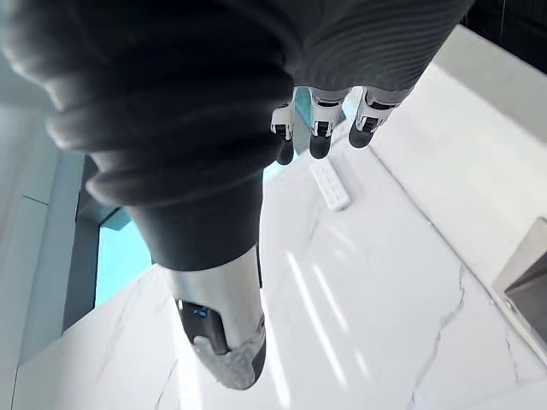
1. Compute the norm of the vector from the spot at column 281, row 104 to the spot at column 363, row 140.
1) 1.06 m
2) 0.53 m
3) 0.13 m
4) 0.27 m
3) 0.13 m
2. distance the spot at column 270, row 243 and the spot at column 399, row 321
1) 0.22 m
2) 0.46 m
2) 0.46 m
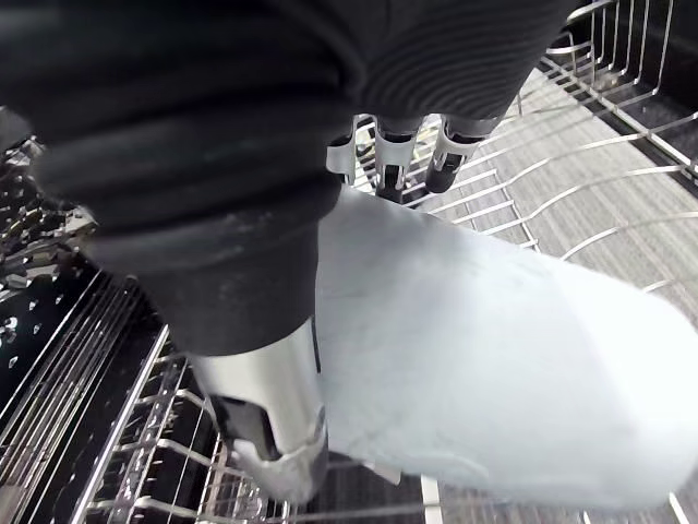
3. Compute the norm of the vector from the spot at column 356, row 320 to the spot at column 649, row 463.
1) 0.10 m
2) 0.05 m
3) 0.02 m
4) 0.01 m
1) 0.10 m
4. distance the spot at column 300, row 413 and the spot at column 157, row 104
1) 0.04 m
2) 0.06 m
2) 0.06 m
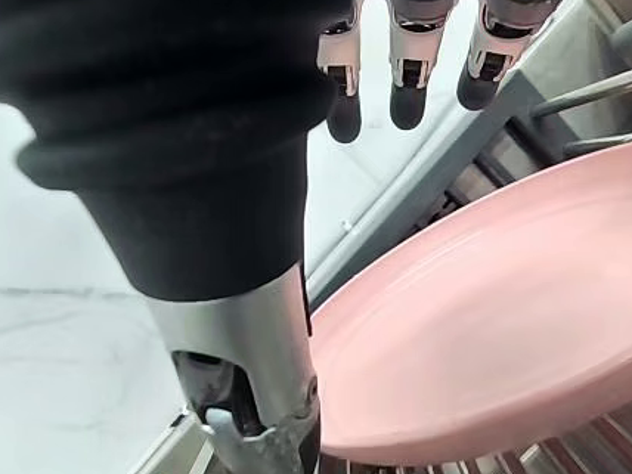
5. Compute the norm of the vector from the spot at column 615, row 201 to the spot at column 485, row 77.
1) 0.08 m
2) 0.04 m
1) 0.08 m
6. distance the spot at column 561, row 427 and the spot at column 498, row 201
1) 0.19 m
2) 0.32 m
1) 0.19 m
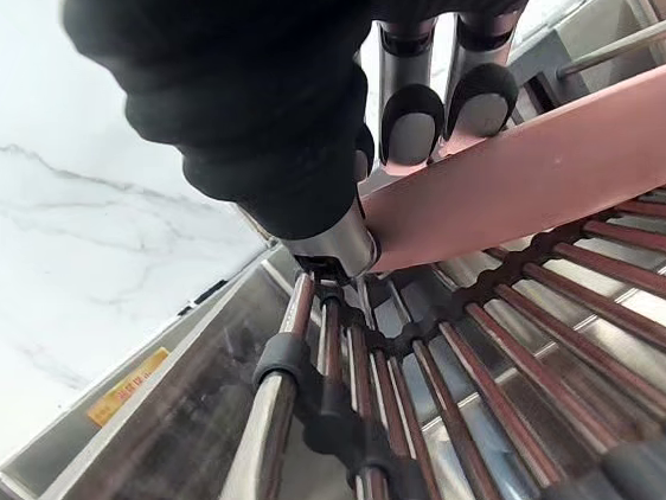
7. Compute the norm of the vector from the spot at column 300, row 309 to the spot at column 255, row 82.
1) 0.32 m
2) 0.09 m
3) 0.17 m
4) 0.05 m
4) 0.05 m
8. distance the spot at column 498, row 196 and the spot at column 576, row 335
1) 0.04 m
2) 0.06 m
1) 0.04 m
